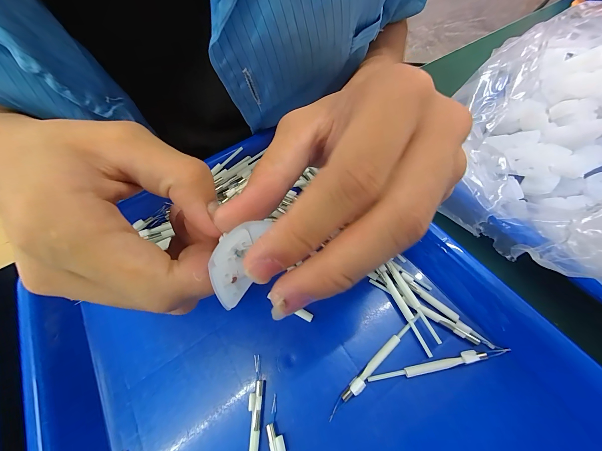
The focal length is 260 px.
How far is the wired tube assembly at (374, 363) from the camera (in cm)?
15.1
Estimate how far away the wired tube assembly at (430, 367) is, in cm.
14.9
